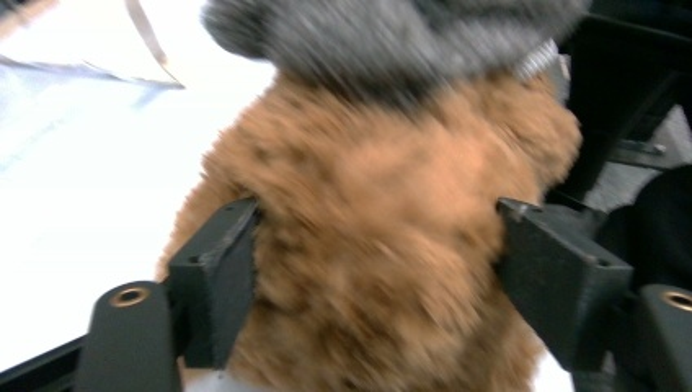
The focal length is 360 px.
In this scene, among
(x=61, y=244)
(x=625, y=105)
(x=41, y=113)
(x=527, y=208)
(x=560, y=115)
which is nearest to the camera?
(x=527, y=208)

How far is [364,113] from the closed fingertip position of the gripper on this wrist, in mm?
35

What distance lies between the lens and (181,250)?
0.068 m

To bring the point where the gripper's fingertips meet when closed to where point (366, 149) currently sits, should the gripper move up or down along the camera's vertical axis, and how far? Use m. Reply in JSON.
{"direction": "up", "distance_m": 0.022}

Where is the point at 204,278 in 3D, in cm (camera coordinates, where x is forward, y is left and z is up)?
(6.3, 2.5, -1.5)

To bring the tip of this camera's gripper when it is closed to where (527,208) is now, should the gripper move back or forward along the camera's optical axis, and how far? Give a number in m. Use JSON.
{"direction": "back", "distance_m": 0.024}

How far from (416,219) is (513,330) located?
0.041m

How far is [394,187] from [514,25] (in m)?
0.080

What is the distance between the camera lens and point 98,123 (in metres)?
0.279

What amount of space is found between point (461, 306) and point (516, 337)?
0.056 ft

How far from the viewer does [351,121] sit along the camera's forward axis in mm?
115

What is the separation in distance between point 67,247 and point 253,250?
18.9 cm

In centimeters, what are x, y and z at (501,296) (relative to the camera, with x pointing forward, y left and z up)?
(9.6, -4.2, -2.7)

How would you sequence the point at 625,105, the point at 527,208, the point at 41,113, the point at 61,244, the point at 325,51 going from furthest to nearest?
the point at 625,105 > the point at 41,113 > the point at 61,244 > the point at 325,51 > the point at 527,208

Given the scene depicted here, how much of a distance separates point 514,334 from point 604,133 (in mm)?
425

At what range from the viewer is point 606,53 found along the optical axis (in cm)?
34.0

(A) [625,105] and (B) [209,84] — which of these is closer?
(B) [209,84]

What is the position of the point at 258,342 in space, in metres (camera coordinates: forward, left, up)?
(0.118, 0.029, -0.049)

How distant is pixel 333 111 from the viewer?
0.116 meters

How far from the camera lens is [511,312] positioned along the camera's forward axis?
0.096 metres

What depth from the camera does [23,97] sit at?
0.972ft

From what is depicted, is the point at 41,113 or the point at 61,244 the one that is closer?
the point at 61,244

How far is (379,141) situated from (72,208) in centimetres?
22.4

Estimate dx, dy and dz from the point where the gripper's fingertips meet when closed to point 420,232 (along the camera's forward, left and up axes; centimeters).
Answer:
(-1.1, -1.2, -0.3)

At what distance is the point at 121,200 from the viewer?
0.234 metres

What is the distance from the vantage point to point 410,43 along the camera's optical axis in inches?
4.53
